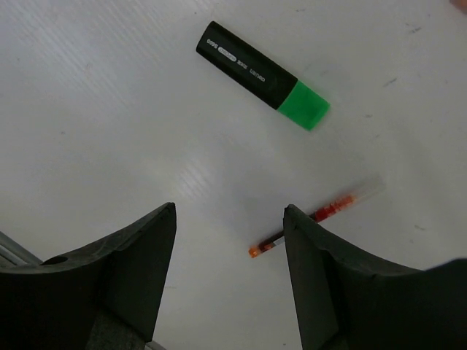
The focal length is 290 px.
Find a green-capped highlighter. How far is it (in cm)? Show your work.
Pixel: (241, 61)
Opposite edges: (204, 34), (320, 119)
Span in pixels = √((320 − 204)² + (119 − 34)²) = 144 px
Physical span ≈ 10.3 cm
Distance from the camera = focal length × physical span / span in pixels = 290 × 10.3 / 144 = 20.7 cm
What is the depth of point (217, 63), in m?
0.205
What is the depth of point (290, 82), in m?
0.206
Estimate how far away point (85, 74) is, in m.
0.218
